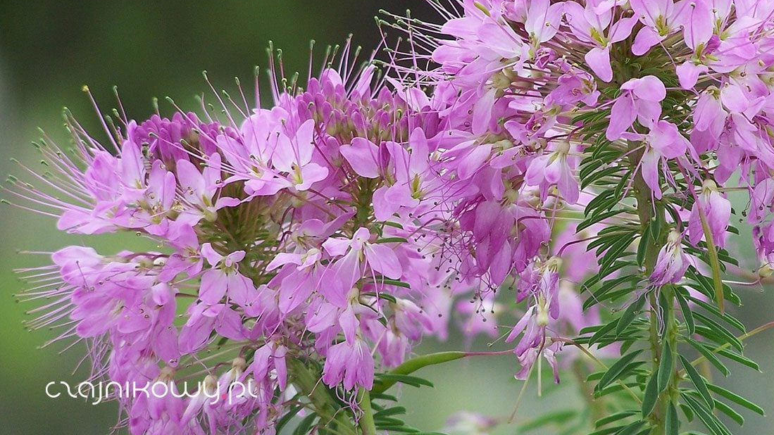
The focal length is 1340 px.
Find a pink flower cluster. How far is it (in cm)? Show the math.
Pixel: (293, 246)
Endpoints: (32, 274), (572, 229)
Size in the image = √((572 - 32)² + (274 - 229)²) = 542 px
True size ≈ 11.0 cm
Depth = focal length × true size / size in the image = 1340 × 11.0 / 542 = 27.2 cm
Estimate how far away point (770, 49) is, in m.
0.256
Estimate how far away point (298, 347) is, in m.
0.278
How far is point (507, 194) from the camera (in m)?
0.267
